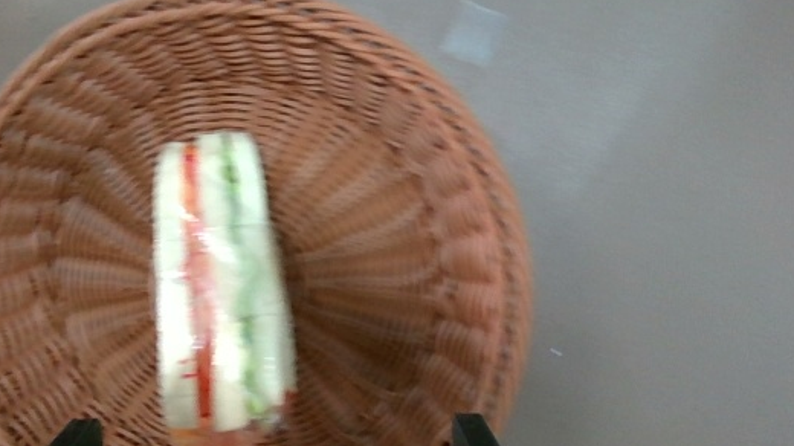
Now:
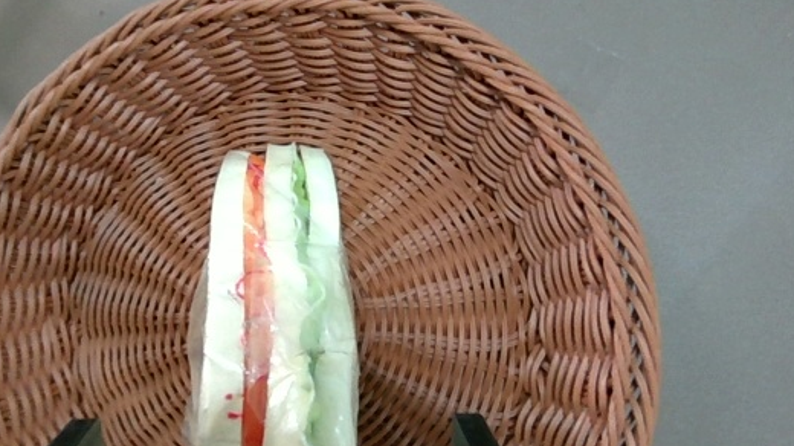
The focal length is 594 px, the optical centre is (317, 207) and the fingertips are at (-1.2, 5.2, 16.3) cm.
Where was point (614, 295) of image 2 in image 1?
[493, 237]
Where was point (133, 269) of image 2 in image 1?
[102, 250]
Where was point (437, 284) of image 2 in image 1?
[358, 235]
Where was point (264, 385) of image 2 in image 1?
[208, 349]
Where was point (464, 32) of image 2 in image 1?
[355, 25]
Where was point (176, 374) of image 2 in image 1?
[151, 333]
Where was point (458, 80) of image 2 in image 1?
[356, 63]
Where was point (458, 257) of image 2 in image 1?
[374, 210]
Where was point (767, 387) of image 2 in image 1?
[632, 284]
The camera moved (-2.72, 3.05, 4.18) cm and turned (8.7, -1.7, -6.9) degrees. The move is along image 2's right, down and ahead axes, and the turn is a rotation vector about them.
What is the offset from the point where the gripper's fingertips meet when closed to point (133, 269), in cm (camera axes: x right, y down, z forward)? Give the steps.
In image 1: (102, 250)
Lens distortion: small
With the camera's turn undone = (102, 250) rotated by (-8.7, 1.7, 6.9) degrees = (109, 316)
Parallax in y = 316 - 269 = 47 px
Pixels from centre = 316 - 207 = 109 px
Depth = (focal length · move down - pixels from centre · move ahead) / parallax = (594 · 3.05 - 109 · 4.18) / 47 = (1811.7 - 455.62) / 47 = 1356.08 / 47 = 28.9 cm
Right of the camera = (x - centre x) · depth / focal length = (133 - 317) · 28.9 / 594 = -9.0 cm
Down from the camera = (y - centre y) · depth / focal length = (269 - 207) · 28.9 / 594 = 3.0 cm
From the fingertips = (right, down, depth) - fingertips = (-9.0, 3.0, 28.9) - (-1.2, 5.2, 16.3) = (-7.8, -2.2, 12.6) cm
Between the fingers? no
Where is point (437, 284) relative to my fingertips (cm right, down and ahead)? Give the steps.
In image 1: (358, 235)
Lens distortion: small
With the camera's turn undone = (358, 235) rotated by (-8.7, 1.7, 6.9) degrees = (367, 333)
Parallax in x = 367 - 437 = -70 px
Pixels from centre = 367 - 317 = 50 px
Depth = (focal length · move right - pixels from centre · move ahead) / parallax = (594 · (-2.72) - 50 · 4.18) / (-70) = (-1615.68 - 209) / (-70) = -1824.68 / (-70) = 26.1 cm
Right of the camera = (x - centre x) · depth / focal length = (437 - 317) · 26.1 / 594 = 5.3 cm
Down from the camera = (y - centre y) · depth / focal length = (284 - 207) · 26.1 / 594 = 3.4 cm
From the fingertips = (right, down, depth) - fingertips = (5.3, 3.4, 26.1) - (-1.2, 5.2, 16.3) = (6.5, -1.8, 9.8) cm
Between the fingers? no
